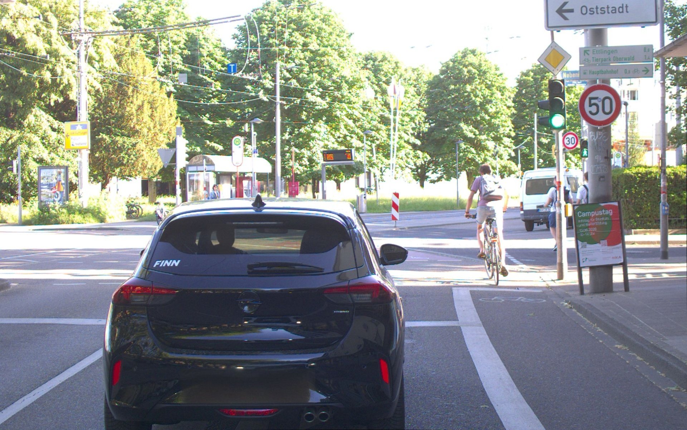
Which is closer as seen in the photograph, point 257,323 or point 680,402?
point 257,323

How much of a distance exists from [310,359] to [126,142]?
5655 centimetres

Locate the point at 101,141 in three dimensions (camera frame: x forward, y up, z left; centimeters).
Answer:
(5411, 304, 1060)

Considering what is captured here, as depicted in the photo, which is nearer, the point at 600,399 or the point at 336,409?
the point at 336,409

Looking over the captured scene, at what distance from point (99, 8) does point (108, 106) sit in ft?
16.4

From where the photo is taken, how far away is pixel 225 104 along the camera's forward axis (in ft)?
255

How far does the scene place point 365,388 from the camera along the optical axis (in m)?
6.49

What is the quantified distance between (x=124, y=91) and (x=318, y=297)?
58.2 m

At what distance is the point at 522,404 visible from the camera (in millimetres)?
8666

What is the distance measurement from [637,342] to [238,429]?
622 centimetres

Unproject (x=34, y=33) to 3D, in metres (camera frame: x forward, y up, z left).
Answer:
(57.46, 8.23, 14.35)

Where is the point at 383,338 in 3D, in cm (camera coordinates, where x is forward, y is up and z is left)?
(655, -68, -22)

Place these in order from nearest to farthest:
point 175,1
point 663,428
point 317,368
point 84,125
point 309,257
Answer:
1. point 317,368
2. point 309,257
3. point 663,428
4. point 84,125
5. point 175,1

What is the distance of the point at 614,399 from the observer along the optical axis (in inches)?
349

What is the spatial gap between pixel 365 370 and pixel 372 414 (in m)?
0.24

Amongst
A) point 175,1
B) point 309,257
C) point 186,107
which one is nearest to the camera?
point 309,257

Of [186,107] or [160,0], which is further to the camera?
[160,0]

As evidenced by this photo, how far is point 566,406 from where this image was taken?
8613mm

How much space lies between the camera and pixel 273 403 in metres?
6.39

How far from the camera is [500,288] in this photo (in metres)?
18.5

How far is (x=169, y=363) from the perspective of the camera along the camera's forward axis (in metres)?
6.57

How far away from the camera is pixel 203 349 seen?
6.42 m

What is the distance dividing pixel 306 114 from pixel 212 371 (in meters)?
69.9
